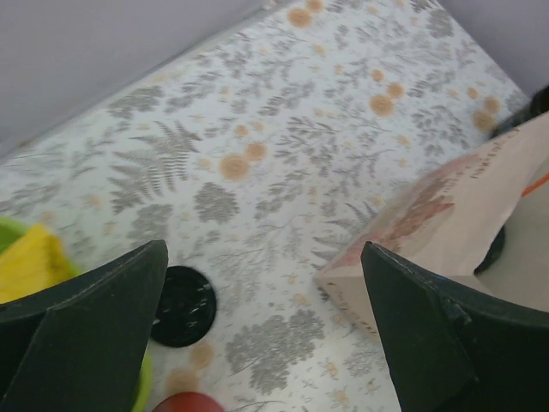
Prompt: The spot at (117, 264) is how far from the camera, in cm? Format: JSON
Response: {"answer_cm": 11.1}

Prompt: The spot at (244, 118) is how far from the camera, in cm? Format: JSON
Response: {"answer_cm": 50.4}

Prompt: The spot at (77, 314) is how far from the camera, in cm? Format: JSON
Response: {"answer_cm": 8.0}

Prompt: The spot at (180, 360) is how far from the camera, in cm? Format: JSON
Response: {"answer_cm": 41.1}

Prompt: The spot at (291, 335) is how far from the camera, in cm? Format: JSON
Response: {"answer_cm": 43.6}

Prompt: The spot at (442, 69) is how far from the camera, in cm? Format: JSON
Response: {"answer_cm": 57.8}

